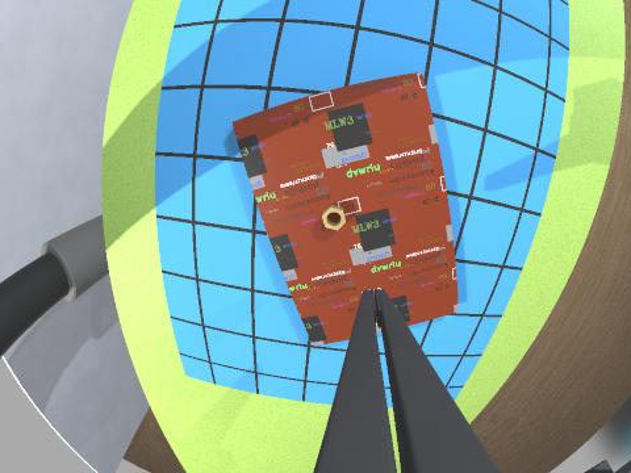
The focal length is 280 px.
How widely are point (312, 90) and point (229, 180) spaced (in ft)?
0.323

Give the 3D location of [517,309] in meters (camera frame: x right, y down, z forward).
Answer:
(0.221, 0.083, 0.239)

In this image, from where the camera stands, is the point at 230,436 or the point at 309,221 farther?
the point at 230,436

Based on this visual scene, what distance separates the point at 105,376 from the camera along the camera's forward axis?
51.4cm

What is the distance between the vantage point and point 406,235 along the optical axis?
0.689 ft

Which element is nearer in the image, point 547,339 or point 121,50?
point 121,50

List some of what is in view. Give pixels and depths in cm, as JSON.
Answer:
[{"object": "book", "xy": [376, 192], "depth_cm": 20.0}, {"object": "nut", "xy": [334, 224], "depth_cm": 20.8}]

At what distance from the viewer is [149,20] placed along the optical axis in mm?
172

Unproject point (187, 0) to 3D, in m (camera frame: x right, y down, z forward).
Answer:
(-0.124, -0.207, 0.165)

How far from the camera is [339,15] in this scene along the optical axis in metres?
0.165

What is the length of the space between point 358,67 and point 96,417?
2.906ft

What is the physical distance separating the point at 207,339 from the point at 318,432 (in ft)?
0.723

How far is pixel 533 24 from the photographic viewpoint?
13.8cm

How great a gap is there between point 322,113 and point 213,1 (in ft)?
0.490

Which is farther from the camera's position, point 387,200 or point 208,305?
point 208,305

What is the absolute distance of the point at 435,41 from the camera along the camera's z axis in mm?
163

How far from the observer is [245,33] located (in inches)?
6.92

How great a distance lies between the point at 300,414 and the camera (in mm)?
322
